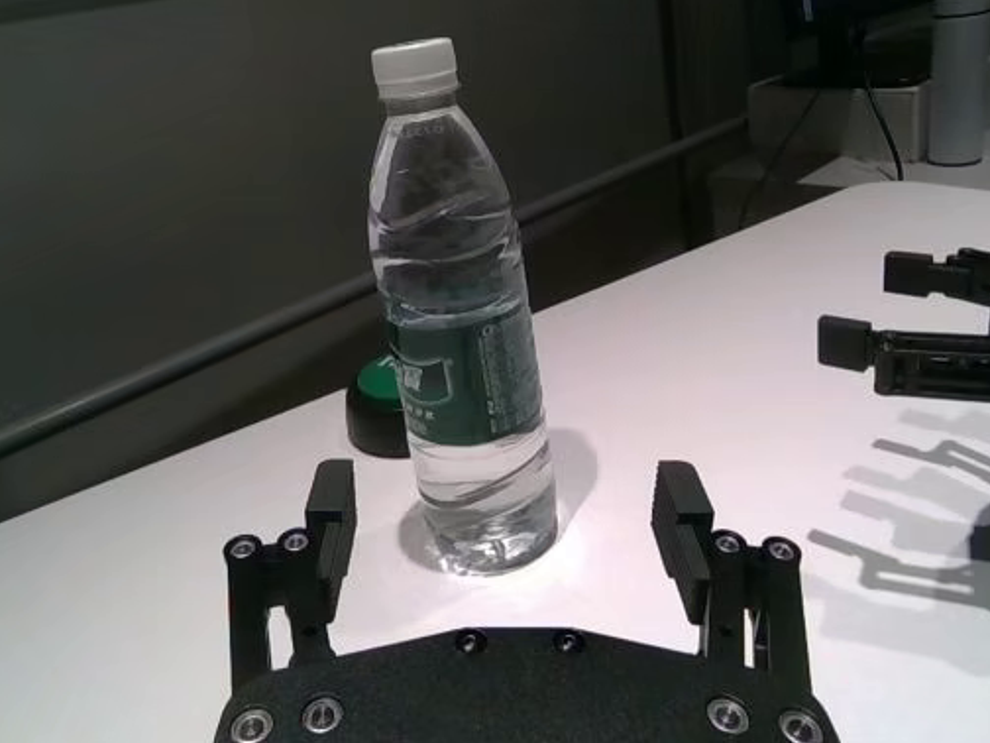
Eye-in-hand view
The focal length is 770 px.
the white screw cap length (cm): 3.0
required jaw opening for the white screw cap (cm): 1.9
